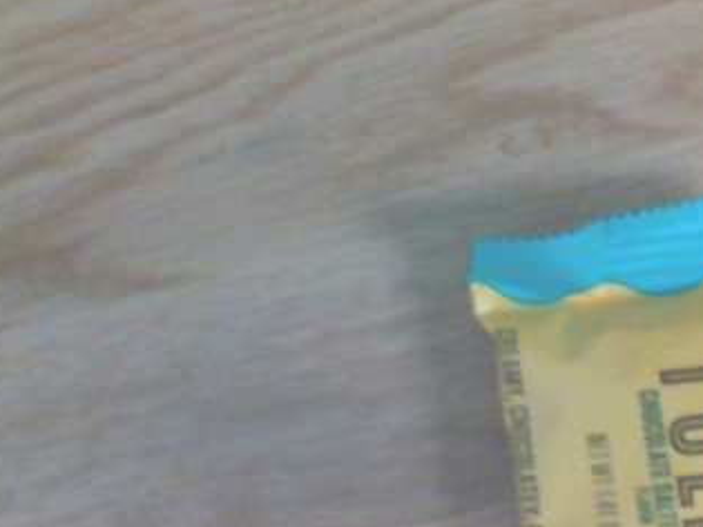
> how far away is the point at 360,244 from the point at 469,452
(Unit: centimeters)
Somewhere around 4.0 centimeters.
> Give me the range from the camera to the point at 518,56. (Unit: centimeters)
The depth is 23.4 centimeters.
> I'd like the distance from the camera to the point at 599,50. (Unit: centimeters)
23.3 centimeters from the camera.
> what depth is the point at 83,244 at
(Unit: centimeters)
The camera is 23.3 centimeters from the point at 83,244.
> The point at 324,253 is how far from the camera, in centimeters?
Roughly 23.2 centimeters from the viewpoint.
